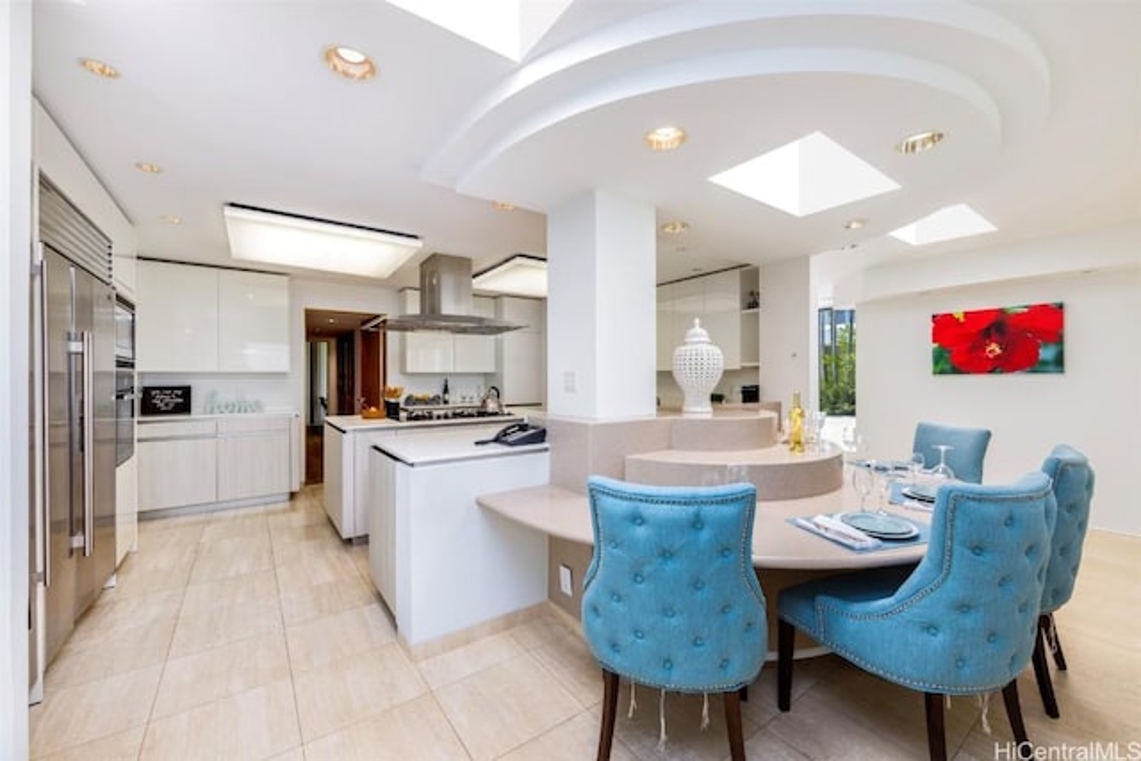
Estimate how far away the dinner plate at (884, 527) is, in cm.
172.4
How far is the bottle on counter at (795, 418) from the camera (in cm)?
256.6
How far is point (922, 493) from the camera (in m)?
2.164
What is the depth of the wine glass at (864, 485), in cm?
203.1
